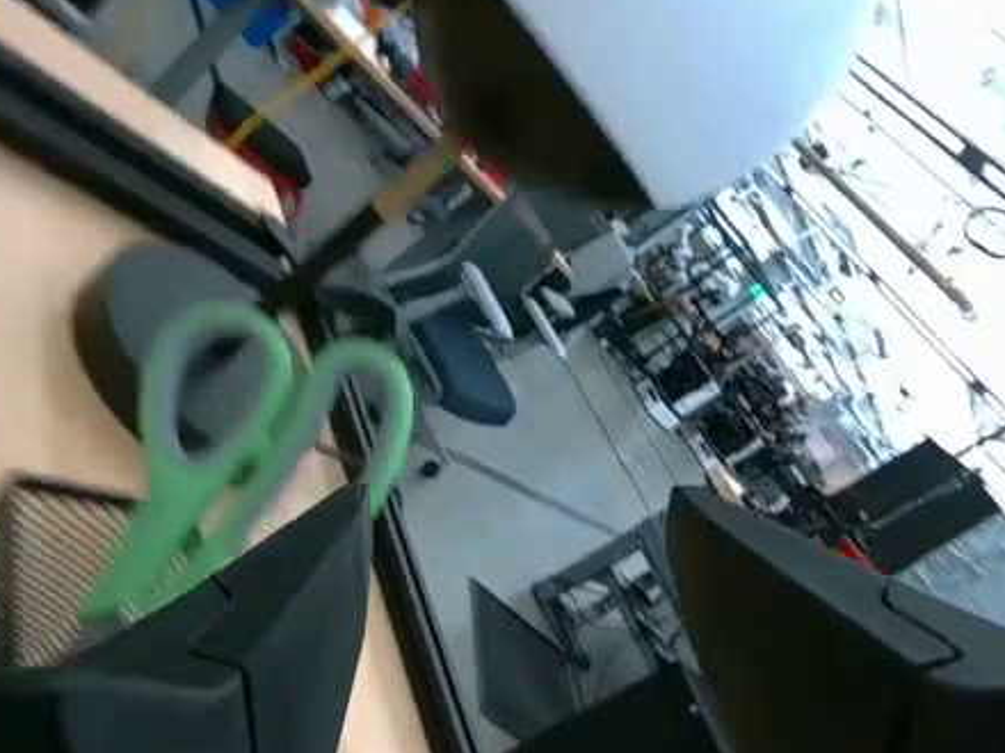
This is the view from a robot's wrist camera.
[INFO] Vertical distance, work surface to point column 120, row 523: 9.2 cm
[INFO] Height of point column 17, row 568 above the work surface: 8.9 cm
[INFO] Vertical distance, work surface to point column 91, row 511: 9.2 cm
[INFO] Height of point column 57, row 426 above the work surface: 0.0 cm
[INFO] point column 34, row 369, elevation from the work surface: 0.0 cm
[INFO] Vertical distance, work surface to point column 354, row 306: 2.2 cm
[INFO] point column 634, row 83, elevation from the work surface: 26.6 cm
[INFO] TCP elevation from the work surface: 20.4 cm
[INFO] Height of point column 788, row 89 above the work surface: 31.4 cm
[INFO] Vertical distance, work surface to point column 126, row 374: 1.6 cm
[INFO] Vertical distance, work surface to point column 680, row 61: 28.3 cm
